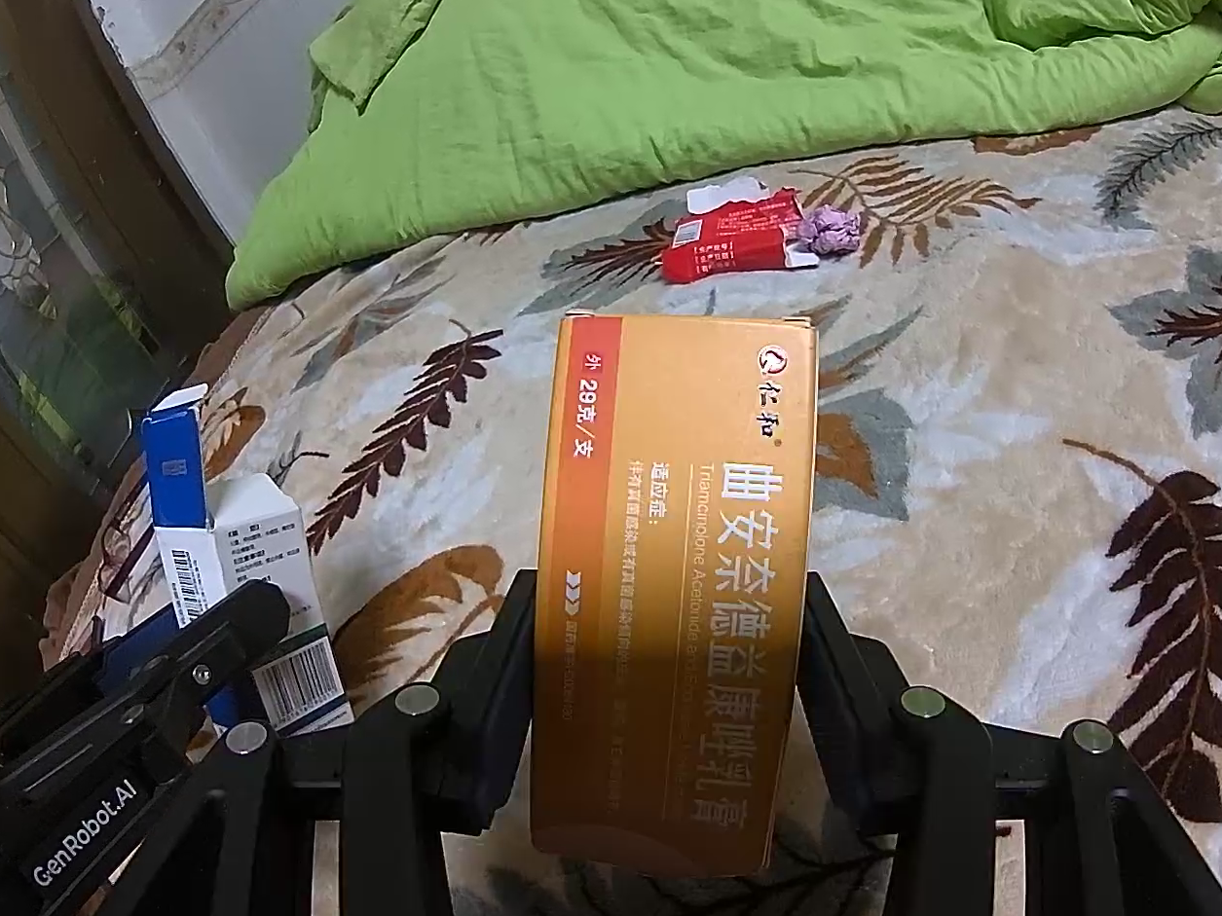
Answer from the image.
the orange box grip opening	4 cm.
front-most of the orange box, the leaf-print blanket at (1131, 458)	The orange box.
